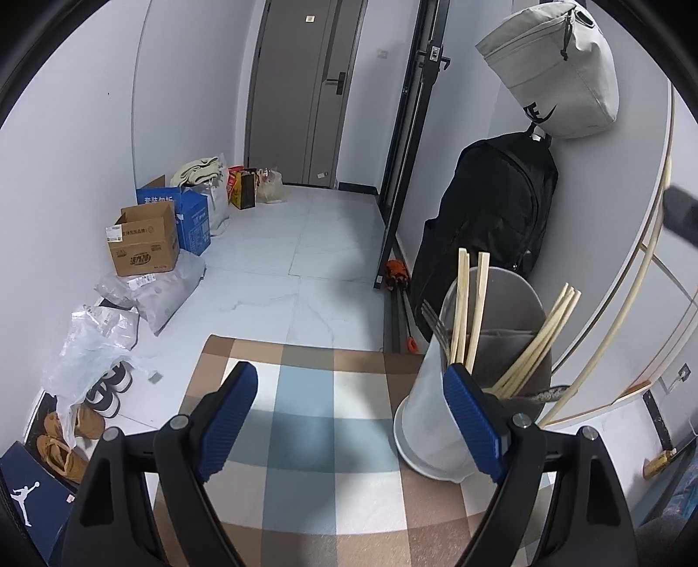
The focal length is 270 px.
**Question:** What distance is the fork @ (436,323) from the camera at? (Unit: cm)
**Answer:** 17 cm

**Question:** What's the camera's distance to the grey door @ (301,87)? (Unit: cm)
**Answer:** 172 cm

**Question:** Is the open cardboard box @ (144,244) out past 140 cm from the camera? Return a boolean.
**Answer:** false

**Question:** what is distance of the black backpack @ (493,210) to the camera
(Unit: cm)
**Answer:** 37 cm

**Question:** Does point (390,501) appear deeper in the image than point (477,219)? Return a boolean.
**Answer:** false

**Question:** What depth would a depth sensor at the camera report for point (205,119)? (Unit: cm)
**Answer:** 129 cm

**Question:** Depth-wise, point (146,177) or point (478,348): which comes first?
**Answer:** point (478,348)

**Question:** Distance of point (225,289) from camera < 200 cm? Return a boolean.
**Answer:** true

